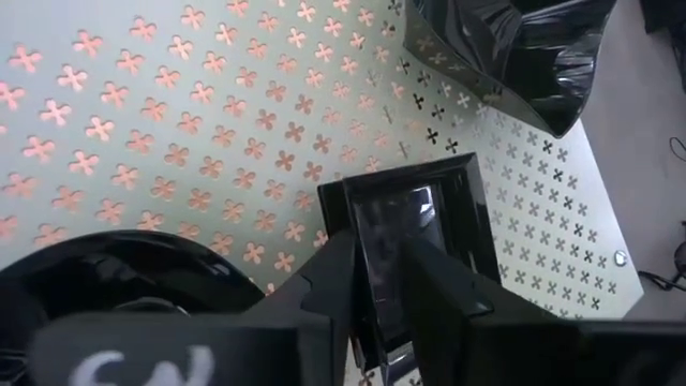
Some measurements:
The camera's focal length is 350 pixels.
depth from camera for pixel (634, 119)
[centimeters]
Around 185.1 centimetres
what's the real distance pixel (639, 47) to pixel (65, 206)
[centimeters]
Around 262.8 centimetres
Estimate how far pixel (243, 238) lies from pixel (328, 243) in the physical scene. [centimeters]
Around 4.1 centimetres
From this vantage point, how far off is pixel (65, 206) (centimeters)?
Around 10.1 centimetres
